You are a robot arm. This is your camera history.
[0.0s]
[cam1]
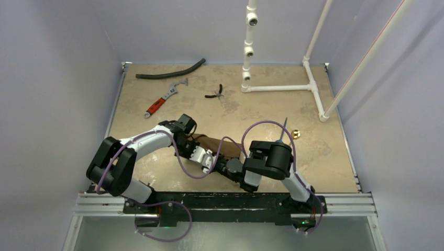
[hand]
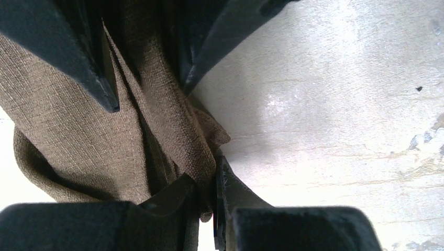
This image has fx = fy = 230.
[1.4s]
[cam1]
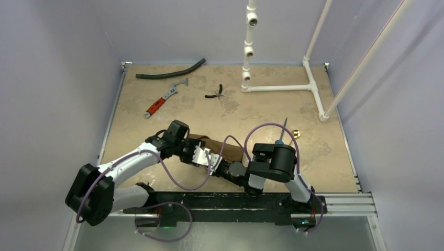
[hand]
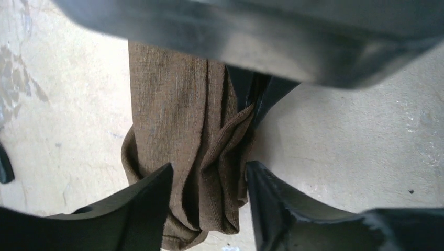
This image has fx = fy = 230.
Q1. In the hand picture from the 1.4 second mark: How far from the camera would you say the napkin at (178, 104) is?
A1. 7.2 inches

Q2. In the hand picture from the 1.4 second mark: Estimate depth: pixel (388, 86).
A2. 5.7 inches

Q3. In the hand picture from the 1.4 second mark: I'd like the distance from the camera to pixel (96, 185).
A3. 10.1 inches

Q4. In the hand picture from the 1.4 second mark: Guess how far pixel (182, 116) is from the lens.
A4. 7.2 inches

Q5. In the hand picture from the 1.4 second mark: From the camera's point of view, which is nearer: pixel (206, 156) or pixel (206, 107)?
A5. pixel (206, 156)

